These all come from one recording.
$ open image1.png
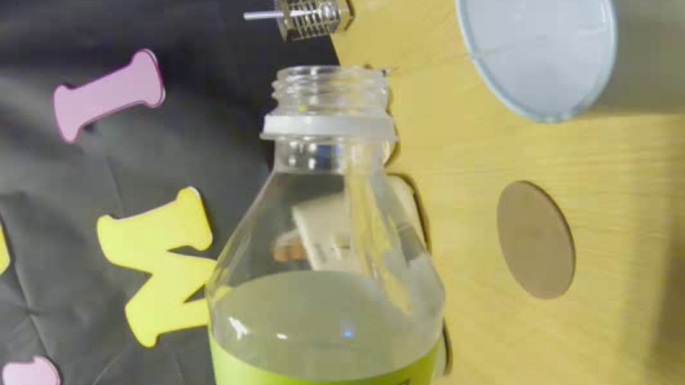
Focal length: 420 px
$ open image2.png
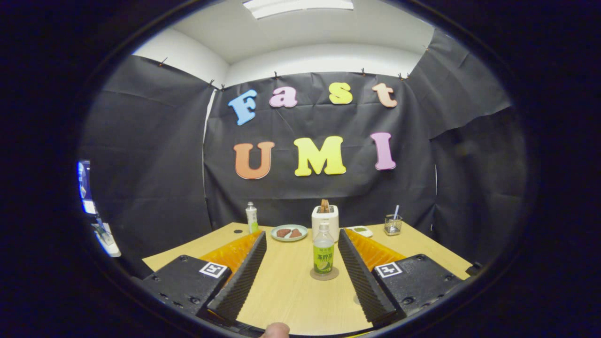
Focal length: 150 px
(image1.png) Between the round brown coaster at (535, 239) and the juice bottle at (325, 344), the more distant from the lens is the round brown coaster.
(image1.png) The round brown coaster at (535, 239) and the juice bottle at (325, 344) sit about 29.2 cm from each other.
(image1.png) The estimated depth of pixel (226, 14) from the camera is 82.0 cm.
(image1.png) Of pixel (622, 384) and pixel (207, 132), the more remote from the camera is pixel (207, 132).
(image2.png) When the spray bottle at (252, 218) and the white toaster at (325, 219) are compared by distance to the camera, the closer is the white toaster.
